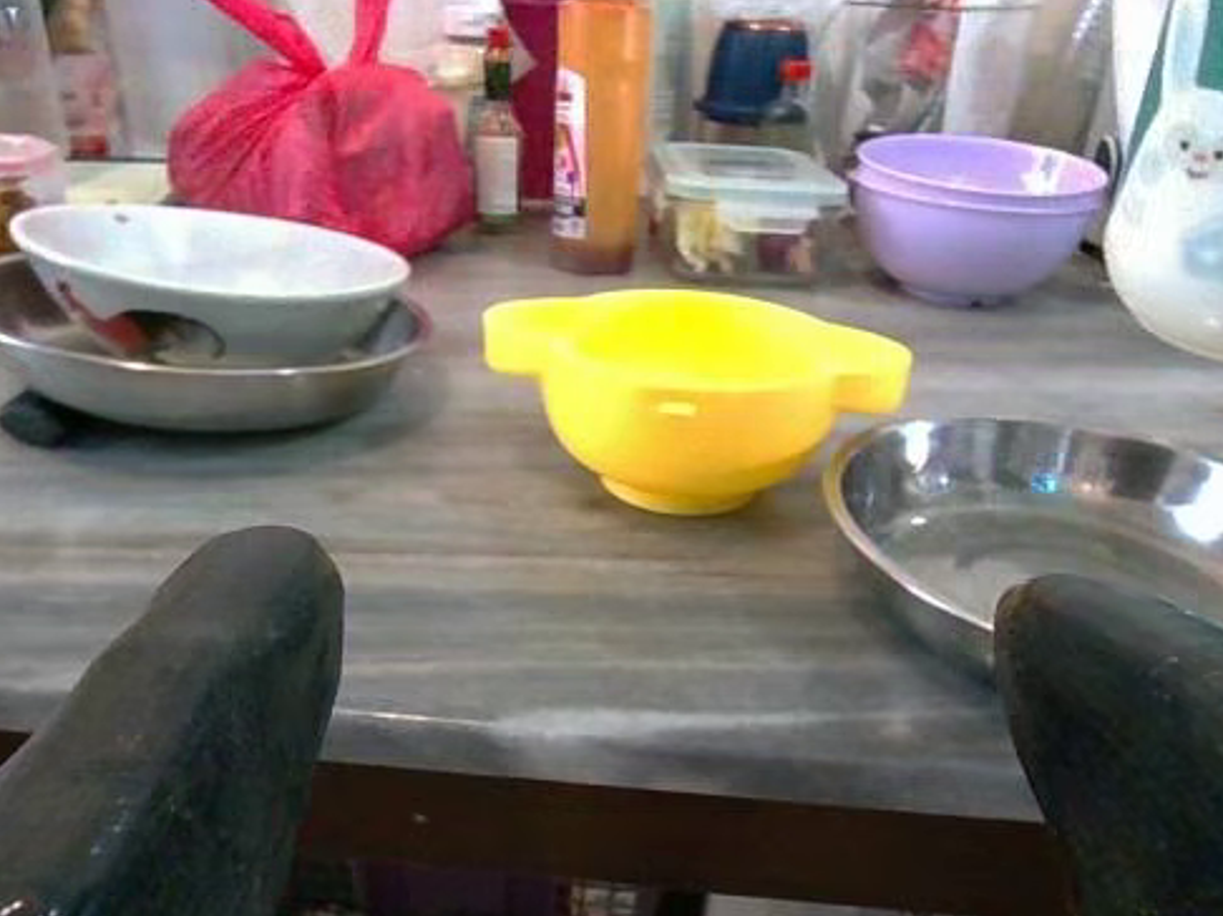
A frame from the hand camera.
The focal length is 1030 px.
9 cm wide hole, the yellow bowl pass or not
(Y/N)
N

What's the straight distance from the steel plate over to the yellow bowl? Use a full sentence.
Measured in 3D, the distance from the steel plate to the yellow bowl is 15.9 cm.

